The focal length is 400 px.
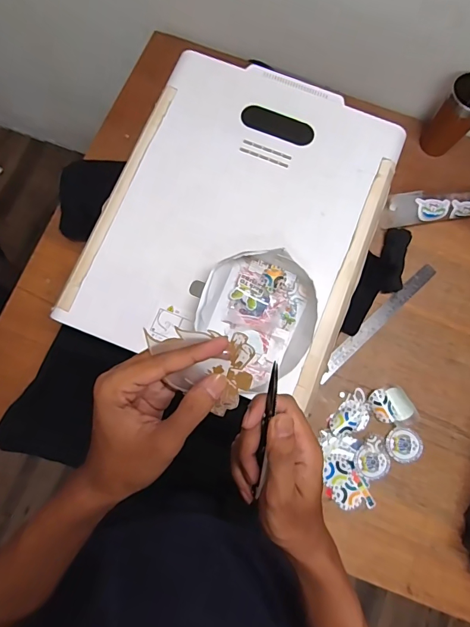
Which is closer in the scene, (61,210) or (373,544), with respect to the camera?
(373,544)

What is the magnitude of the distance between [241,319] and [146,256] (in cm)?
17.4

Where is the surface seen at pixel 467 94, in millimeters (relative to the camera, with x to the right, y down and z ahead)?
(426, -401, 727)

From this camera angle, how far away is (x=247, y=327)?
22.38 inches

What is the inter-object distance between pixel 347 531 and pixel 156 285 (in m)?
0.524

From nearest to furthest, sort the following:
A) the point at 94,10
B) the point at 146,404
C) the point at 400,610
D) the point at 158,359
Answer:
the point at 158,359 → the point at 146,404 → the point at 400,610 → the point at 94,10

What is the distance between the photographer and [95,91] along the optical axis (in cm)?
179.5

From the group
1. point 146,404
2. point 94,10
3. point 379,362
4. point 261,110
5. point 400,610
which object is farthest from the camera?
point 94,10

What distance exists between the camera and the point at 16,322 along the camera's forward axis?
2.430 feet

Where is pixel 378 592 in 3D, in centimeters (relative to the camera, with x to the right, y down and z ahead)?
(49.9, 97.3, 138.5)

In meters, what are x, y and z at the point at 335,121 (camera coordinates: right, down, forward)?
(0.163, -0.313, 0.646)

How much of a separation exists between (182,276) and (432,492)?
1.886ft

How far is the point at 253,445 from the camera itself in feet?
1.061

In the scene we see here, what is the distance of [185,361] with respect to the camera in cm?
28.2

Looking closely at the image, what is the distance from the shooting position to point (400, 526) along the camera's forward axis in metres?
0.690

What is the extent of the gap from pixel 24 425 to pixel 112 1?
5.858ft

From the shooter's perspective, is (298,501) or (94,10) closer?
(298,501)

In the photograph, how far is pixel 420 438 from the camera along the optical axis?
2.316 ft

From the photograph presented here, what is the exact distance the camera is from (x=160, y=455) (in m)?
0.281

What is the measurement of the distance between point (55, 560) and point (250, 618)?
18.0cm

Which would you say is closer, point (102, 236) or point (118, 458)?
point (118, 458)

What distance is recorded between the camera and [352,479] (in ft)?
2.271

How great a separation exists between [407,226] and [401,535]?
1.849 feet
